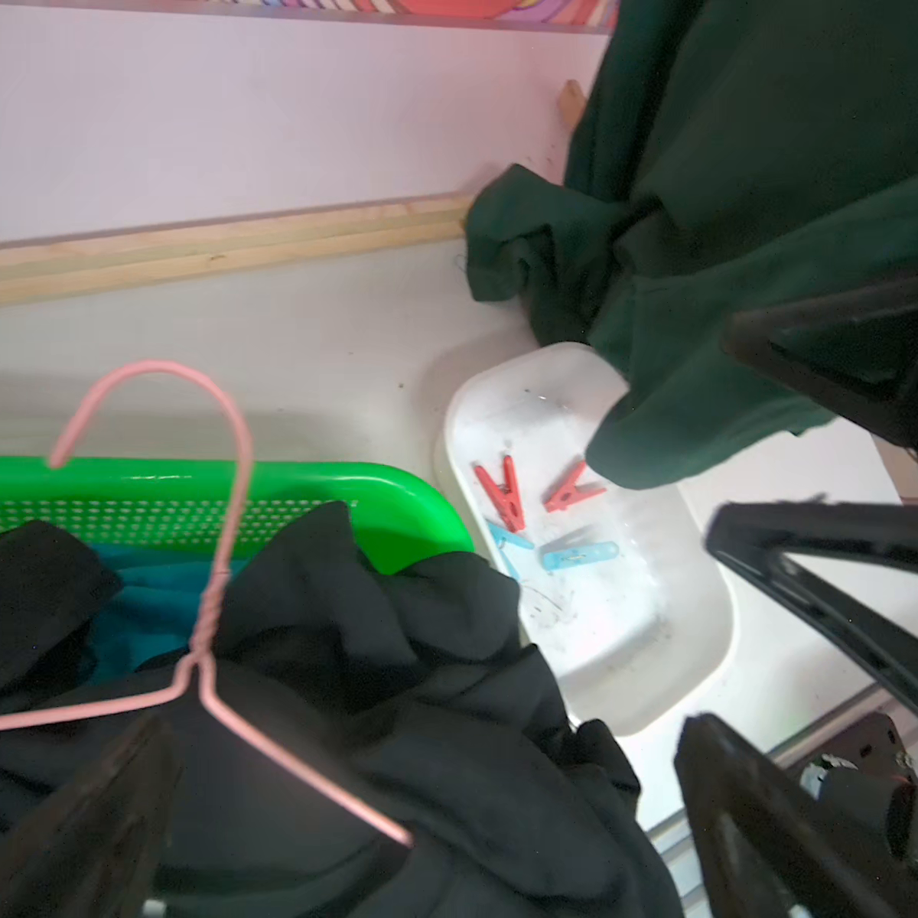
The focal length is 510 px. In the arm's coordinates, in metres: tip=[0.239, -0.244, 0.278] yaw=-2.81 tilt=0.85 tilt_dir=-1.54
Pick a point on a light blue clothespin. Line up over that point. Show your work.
Light blue clothespin: at (594, 552)
Spot straight below the gripper: (312, 679)
Offset right in the image ~ 0.221 m
Offset up in the image ~ 0.075 m
Image right, in the arm's axes = (cos(yaw), sin(yaw)) = (cos(-2.81), sin(-2.81)) = (-0.946, -0.326)
Image up, in the arm's axes = (-sin(yaw), cos(yaw)) = (0.326, -0.946)
Move = offset right * image right + offset up * image up = 0.221 * (-0.946, -0.326) + 0.075 * (0.326, -0.946) = (-0.185, -0.143) m
New position = tip + move = (0.239, -0.244) + (-0.185, -0.143) = (0.054, -0.387) m
Distance to move = sqrt((-0.185)**2 + (-0.143)**2) = 0.234 m
Already lined up (within 0.02 m)? 0.234 >= 0.02, so no
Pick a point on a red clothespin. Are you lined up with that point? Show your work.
Red clothespin: at (502, 495)
Spot straight below the gripper: (312, 679)
Offset right in the image ~ 0.150 m
Offset up in the image ~ 0.116 m
Image right, in the arm's axes = (cos(yaw), sin(yaw)) = (cos(-2.81), sin(-2.81)) = (-0.946, -0.326)
Image up, in the arm's axes = (-sin(yaw), cos(yaw)) = (0.326, -0.946)
Move = offset right * image right + offset up * image up = 0.150 * (-0.946, -0.326) + 0.116 * (0.326, -0.946) = (-0.104, -0.159) m
New position = tip + move = (0.239, -0.244) + (-0.104, -0.159) = (0.135, -0.403) m
Distance to move = sqrt((-0.104)**2 + (-0.159)**2) = 0.190 m
Lined up (within 0.02 m)? 0.190 >= 0.02, so no
